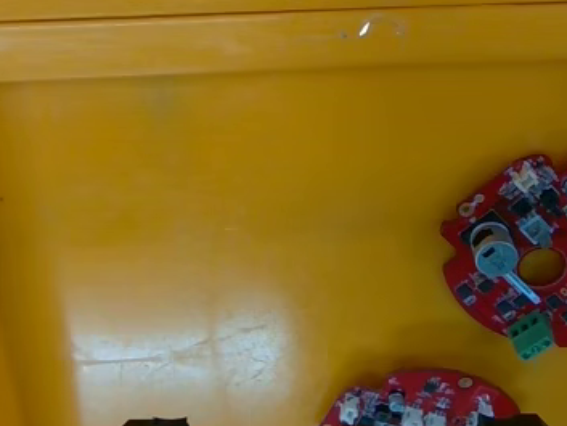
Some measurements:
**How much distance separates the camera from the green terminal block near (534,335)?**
26.3 cm

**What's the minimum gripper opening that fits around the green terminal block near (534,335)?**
1.7 cm

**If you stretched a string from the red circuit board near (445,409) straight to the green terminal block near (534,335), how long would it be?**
5.0 cm

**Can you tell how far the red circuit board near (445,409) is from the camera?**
27.0 cm

